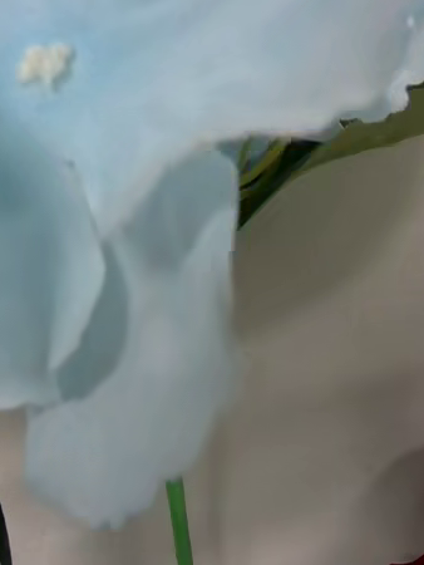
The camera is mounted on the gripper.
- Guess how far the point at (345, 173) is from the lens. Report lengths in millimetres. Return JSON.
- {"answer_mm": 152}
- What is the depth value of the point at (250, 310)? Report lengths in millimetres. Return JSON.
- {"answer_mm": 145}
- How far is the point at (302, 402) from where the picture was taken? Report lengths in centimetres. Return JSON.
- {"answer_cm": 14.0}
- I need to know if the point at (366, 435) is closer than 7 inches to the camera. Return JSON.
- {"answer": true}
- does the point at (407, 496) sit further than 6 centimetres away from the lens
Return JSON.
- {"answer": true}
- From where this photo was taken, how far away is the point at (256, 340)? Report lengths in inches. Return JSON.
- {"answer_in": 5.6}
